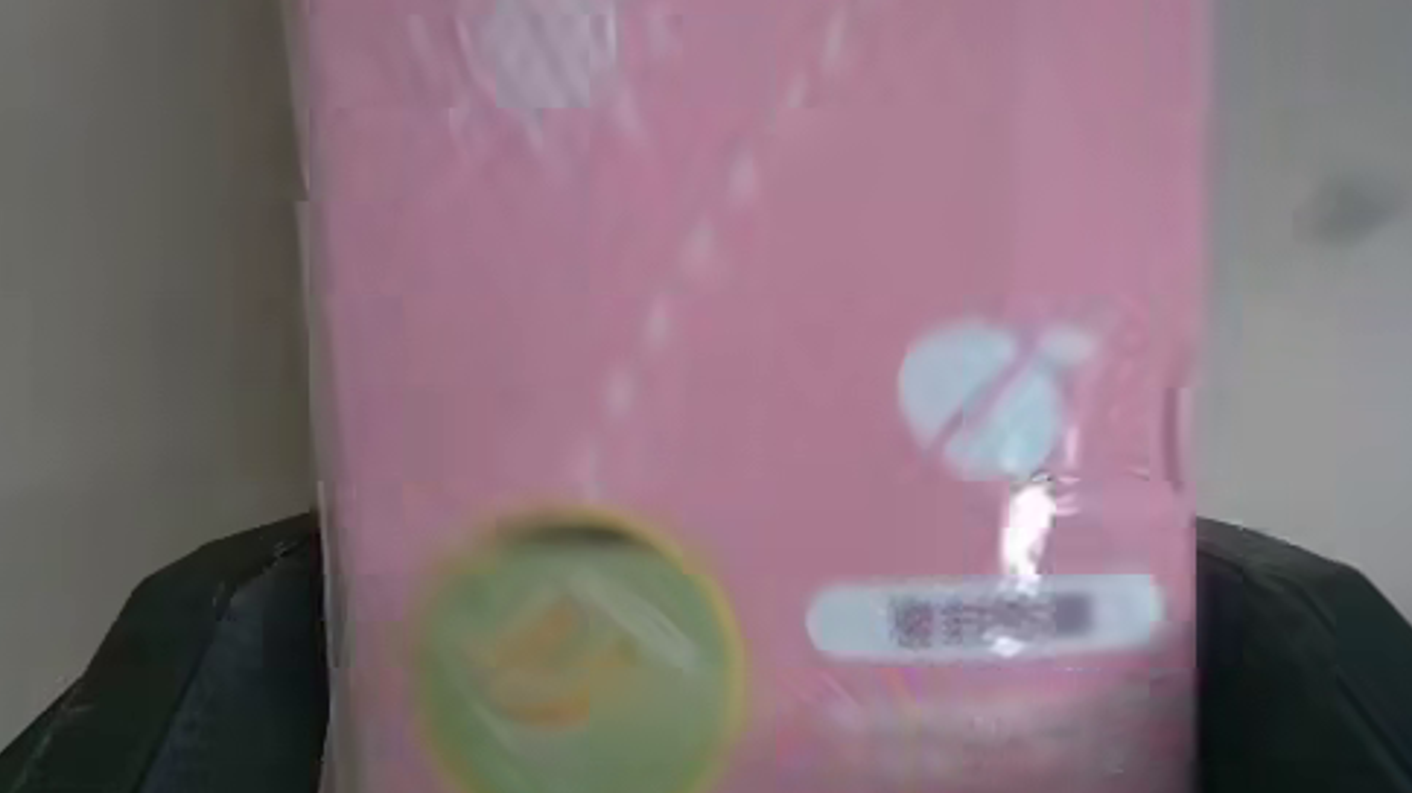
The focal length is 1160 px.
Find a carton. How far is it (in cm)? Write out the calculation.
Position in the image: (736, 170)
Endpoints: (316, 434), (1182, 434)
Size in pixels = 1182 - 316 = 866 px
Physical size: about 5.6 cm
Depth = focal length * physical size / size in pixels = 1160 * 5.6 / 866 = 7.5 cm
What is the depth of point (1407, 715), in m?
0.06
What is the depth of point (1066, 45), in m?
0.07
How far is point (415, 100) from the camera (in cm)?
7.2
